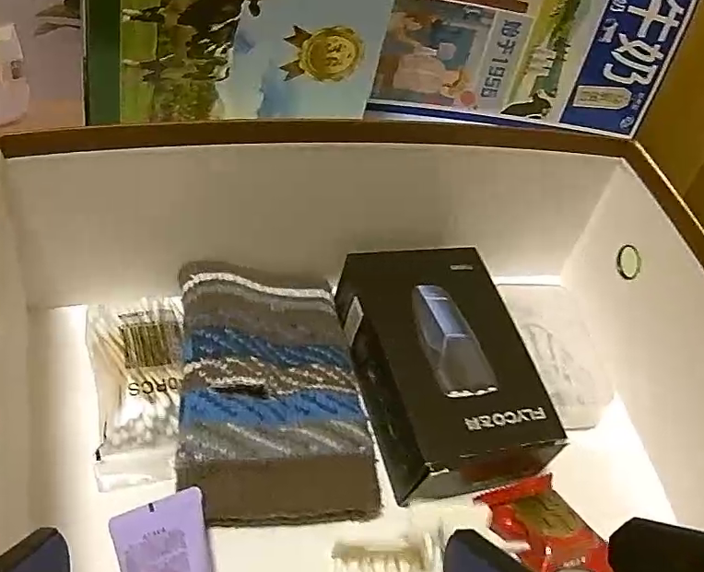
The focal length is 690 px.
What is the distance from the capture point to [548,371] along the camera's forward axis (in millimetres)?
369

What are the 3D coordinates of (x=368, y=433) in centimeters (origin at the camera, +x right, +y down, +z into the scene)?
(0.8, 6.9, 32.0)

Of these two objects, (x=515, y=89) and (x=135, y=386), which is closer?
(x=135, y=386)

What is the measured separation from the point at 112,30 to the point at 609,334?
0.361 meters

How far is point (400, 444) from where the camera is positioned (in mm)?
308

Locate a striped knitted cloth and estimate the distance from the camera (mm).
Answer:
(267, 396), 311 mm

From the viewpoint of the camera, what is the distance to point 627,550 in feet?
0.542

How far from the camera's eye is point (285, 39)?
17.31 inches

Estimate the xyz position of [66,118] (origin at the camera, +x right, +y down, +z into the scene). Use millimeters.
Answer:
(-190, -119, 432)

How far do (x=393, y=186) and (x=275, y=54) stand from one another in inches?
6.28

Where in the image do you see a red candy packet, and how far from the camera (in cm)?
[539, 520], 30.0 cm

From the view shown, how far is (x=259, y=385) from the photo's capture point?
307 mm

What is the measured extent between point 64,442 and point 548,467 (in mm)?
250

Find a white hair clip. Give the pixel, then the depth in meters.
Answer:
[382, 566], 0.287 meters

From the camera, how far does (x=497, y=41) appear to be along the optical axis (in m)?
0.523

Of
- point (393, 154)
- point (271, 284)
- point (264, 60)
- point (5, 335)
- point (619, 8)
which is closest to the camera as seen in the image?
point (5, 335)

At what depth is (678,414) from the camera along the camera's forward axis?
1.149ft

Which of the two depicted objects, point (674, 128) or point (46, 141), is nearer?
point (46, 141)

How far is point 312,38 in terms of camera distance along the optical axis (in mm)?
447

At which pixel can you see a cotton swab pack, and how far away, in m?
(134,378), 0.306 m

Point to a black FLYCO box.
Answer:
(447, 368)

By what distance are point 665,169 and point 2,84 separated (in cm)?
78.4
